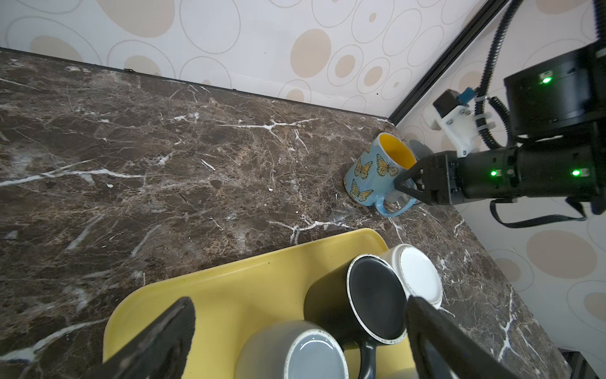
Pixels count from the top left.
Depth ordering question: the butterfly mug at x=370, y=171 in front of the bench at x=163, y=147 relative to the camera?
no
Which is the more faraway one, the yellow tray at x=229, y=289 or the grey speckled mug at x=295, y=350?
yellow tray
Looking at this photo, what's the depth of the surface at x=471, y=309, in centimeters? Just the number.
40.5
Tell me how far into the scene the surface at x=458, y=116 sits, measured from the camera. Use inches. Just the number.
11.4
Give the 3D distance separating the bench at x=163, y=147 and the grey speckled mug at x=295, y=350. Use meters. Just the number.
0.308
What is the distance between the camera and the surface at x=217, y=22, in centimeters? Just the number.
39.4
